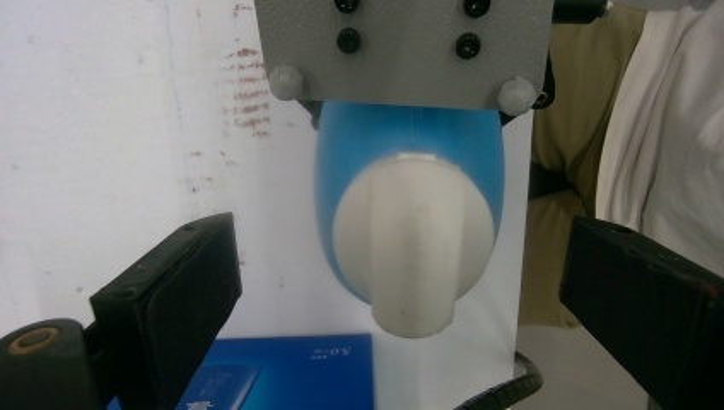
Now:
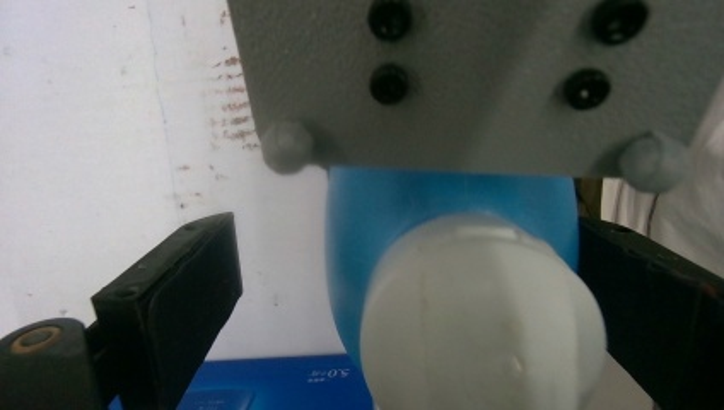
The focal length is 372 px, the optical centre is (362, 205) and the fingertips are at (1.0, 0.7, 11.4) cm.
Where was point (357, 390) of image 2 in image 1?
[358, 366]
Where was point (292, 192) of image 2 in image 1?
[297, 178]
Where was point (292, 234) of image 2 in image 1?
[297, 219]
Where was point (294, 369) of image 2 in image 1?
[298, 348]
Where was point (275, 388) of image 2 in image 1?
[281, 364]
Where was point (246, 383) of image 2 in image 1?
[253, 359]
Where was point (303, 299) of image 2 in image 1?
[306, 282]
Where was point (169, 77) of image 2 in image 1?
[184, 67]
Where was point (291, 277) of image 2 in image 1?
[295, 260]
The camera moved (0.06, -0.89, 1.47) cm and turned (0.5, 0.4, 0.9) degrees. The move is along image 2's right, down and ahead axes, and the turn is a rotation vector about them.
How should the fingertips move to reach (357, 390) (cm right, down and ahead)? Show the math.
Match in image 1: (358, 366)
Lens distortion: small
Corrected for the turn = (358, 366) rotated by (-0.5, -0.4, -0.9) degrees = (358, 370)
Parallax in y = 370 - 390 = -20 px
Pixels from centre = 370 - 205 = 165 px
Depth = (focal length × move down - pixels from centre × move ahead) / parallax = (372 × (-0.89) - 165 × 1.47) / (-20) = (-331.08 - 242.55) / (-20) = -573.63 / (-20) = 28.7 cm
Right of the camera = (x - centre x) × depth / focal length = (357 - 362) × 28.7 / 372 = -0.4 cm
Down from the camera = (y - centre y) × depth / focal length = (390 - 205) × 28.7 / 372 = 14.3 cm
Offset = (right, down, depth) - fingertips = (-0.4, 14.3, 28.7) - (1.0, 0.7, 11.4) = (-1.4, 13.6, 17.3) cm
Between the fingers? no
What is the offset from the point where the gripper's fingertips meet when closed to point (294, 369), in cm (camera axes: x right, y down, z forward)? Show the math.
Match in image 1: (298, 348)
Lens distortion: small, but there's too little parallax to triangulate reliably
Depth ≈ 31.7 cm
Right of the camera = (x - centre x) × depth / focal length = (294 - 362) × 31.7 / 372 = -5.8 cm
Down from the camera = (y - centre y) × depth / focal length = (369 - 205) × 31.7 / 372 = 14.0 cm
Offset = (right, down, depth) - fingertips = (-5.8, 14.0, 31.7) - (1.0, 0.7, 11.4) = (-6.8, 13.3, 20.3) cm
Between the fingers? no
